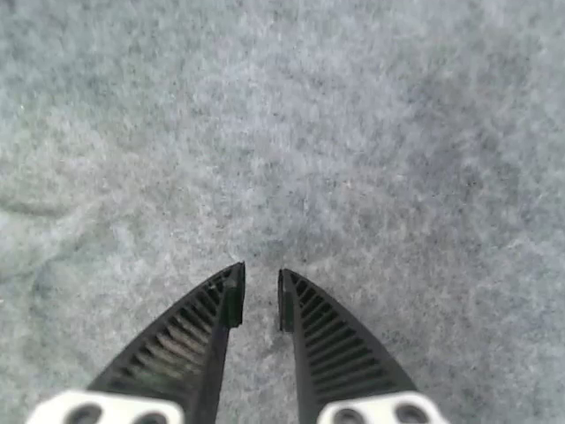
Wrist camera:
Q: Compare the point at (99,221) with the point at (75,398): which one is closer to the camera?
[A] the point at (99,221)
[B] the point at (75,398)
A: [B] the point at (75,398)
Q: What's the distance from my viewpoint to the point at (404,120)?
[A] 27 cm
[B] 16 cm
[C] 10 cm
A: [B] 16 cm
Q: How far is the point at (56,337) from where the picture was taken?
[A] 7 cm
[B] 31 cm
[C] 4 cm
[D] 15 cm
A: [D] 15 cm
Q: Tell me the distance between the point at (56,337) and the point at (59,175).
[A] 4 cm
[B] 6 cm
[C] 2 cm
A: [B] 6 cm
Q: the camera and the point at (59,175) less than 9.8 cm apart?
[A] Yes
[B] No
A: [B] No
Q: Find the depth of the point at (374,90).
[A] 5 cm
[B] 9 cm
[C] 3 cm
[D] 16 cm
A: [D] 16 cm
Q: Need depth of the point at (433,295) from the camera.
[A] 30 cm
[B] 15 cm
A: [B] 15 cm
